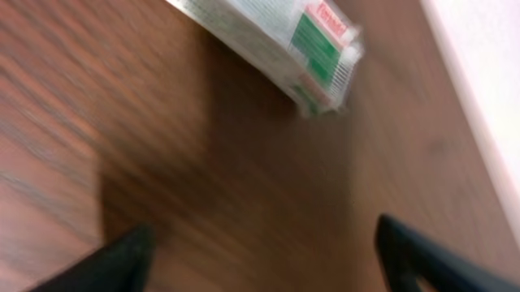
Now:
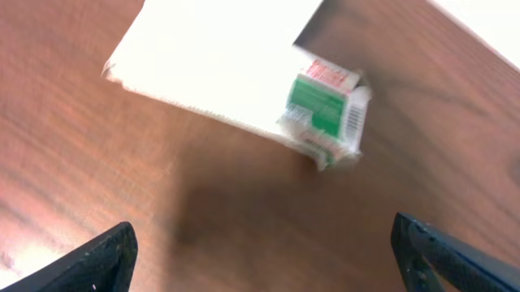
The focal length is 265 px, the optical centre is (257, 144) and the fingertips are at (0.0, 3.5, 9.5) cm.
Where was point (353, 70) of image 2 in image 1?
[353, 24]
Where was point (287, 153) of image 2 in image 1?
[273, 92]
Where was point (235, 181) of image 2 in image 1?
[217, 112]
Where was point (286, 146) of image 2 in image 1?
[276, 85]
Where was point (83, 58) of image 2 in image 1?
out of view
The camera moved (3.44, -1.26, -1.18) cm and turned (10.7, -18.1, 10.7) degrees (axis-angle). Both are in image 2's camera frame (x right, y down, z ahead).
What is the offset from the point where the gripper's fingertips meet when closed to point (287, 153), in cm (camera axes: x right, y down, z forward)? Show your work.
In image 1: (273, 92)
Lens distortion: small
With the camera's turn undone = (273, 92) rotated by (-10.7, 18.1, -10.7) degrees = (354, 130)
Shift in x = 354 - 287 = 67 px
Pixels from centre = 354 - 257 = 97 px
Depth = (focal length · move right - pixels from centre · move ahead) / shift = (265 · 3.44 - 97 · (-1.18)) / 67 = (911.6 - (-114.46)) / 67 = 1026.06 / 67 = 15.3 cm
Right of the camera = (x - centre x) · depth / focal length = (287 - 257) · 15.3 / 265 = 1.7 cm
Down from the camera = (y - centre y) · depth / focal length = (153 - 144) · 15.3 / 265 = 0.5 cm
Offset = (right, down, depth) - fingertips = (1.7, 0.5, 15.3) - (0.0, 3.5, 9.5) = (1.7, -3.0, 5.8) cm
Between the fingers? no
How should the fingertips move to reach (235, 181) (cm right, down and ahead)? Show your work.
In image 1: (217, 112)
Lens distortion: small
With the camera's turn undone = (217, 112) rotated by (-10.7, 18.1, -10.7) degrees = (301, 162)
Shift in x = 301 - 235 = 66 px
Pixels from centre = 301 - 257 = 44 px
Depth = (focal length · move right - pixels from centre · move ahead) / shift = (265 · 3.44 - 44 · (-1.18)) / 66 = (911.6 - (-51.92)) / 66 = 963.52 / 66 = 14.6 cm
Right of the camera = (x - centre x) · depth / focal length = (235 - 257) · 14.6 / 265 = -1.2 cm
Down from the camera = (y - centre y) · depth / focal length = (181 - 144) · 14.6 / 265 = 2.0 cm
Offset = (right, down, depth) - fingertips = (-1.2, 2.0, 14.6) - (0.0, 3.5, 9.5) = (-1.2, -1.5, 5.1) cm
Between the fingers? no
